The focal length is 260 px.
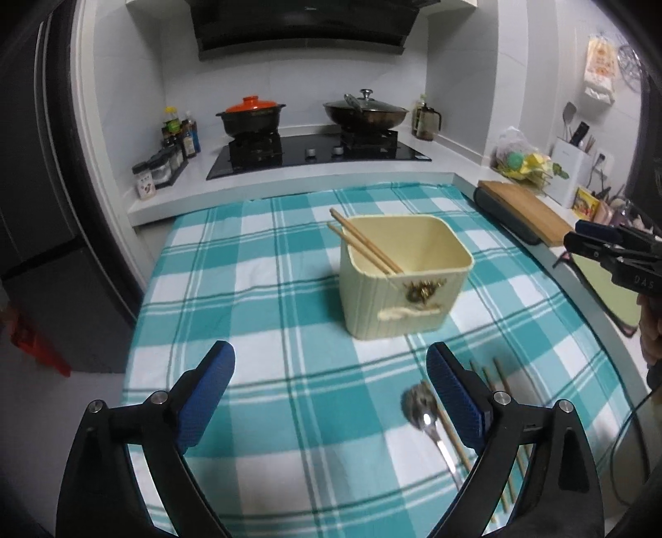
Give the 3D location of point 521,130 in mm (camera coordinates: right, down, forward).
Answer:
(793, -590, 698)

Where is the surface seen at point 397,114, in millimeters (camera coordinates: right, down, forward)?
(241, -556, 744)

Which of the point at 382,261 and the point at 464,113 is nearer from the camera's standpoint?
the point at 382,261

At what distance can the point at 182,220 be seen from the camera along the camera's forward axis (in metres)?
0.588

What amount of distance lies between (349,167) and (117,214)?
67.5 centimetres

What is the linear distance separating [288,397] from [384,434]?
125mm

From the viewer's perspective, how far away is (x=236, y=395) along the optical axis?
11.07 inches

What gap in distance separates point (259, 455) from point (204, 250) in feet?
1.357

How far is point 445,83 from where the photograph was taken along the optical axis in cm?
84.1

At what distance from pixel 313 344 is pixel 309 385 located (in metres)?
0.063

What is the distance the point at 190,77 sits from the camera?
731 millimetres

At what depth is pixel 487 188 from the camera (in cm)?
59.9

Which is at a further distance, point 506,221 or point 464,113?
point 464,113

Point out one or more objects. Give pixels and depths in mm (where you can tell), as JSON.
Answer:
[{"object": "metal spoon", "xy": [421, 414], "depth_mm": 245}, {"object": "hob", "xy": [314, 152], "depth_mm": 729}, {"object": "orange-lidded pot", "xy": [250, 116], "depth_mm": 676}, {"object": "lidded wok", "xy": [364, 111]}, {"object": "cream container", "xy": [406, 272]}]

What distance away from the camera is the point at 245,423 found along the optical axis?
25.4 centimetres

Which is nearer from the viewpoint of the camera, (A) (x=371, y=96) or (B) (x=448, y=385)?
(B) (x=448, y=385)

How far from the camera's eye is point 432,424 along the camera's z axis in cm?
24.7

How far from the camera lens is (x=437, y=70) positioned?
843 millimetres
